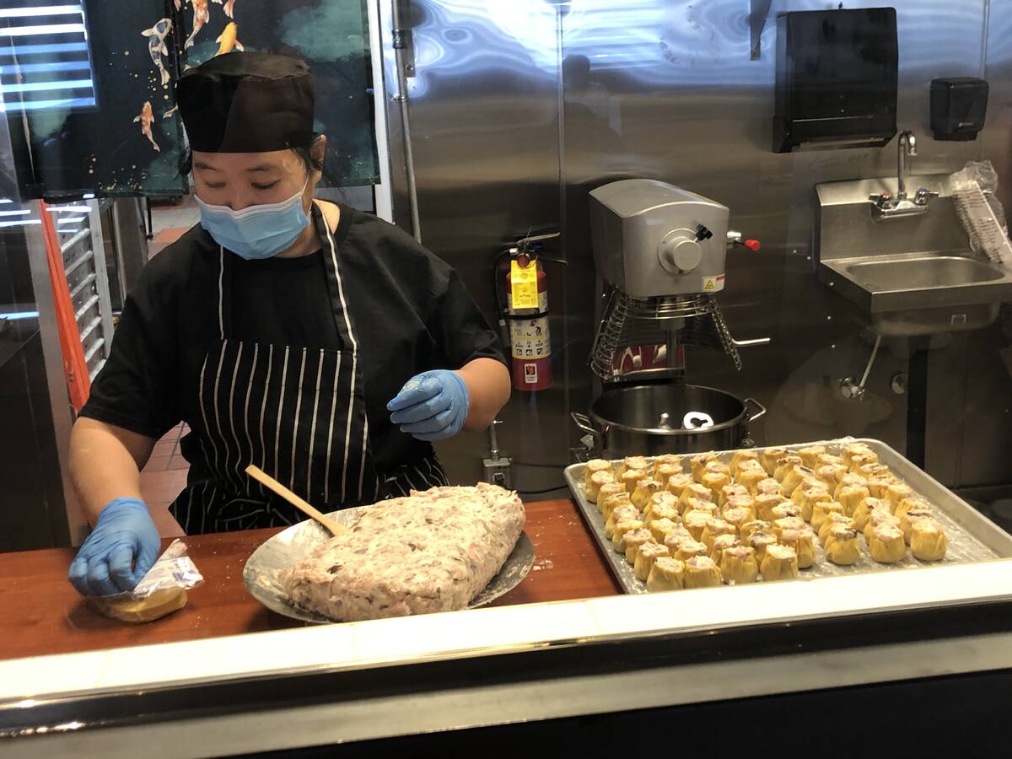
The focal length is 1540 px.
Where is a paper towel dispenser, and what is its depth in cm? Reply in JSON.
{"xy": [836, 79], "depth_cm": 377.7}
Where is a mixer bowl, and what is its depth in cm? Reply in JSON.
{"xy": [666, 419], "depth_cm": 353.1}
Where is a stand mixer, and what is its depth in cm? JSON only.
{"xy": [659, 323], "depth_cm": 357.7}
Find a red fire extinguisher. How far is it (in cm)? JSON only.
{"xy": [528, 323], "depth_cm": 389.8}
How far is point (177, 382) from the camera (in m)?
2.77
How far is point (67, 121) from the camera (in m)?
3.40
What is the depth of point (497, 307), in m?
4.01
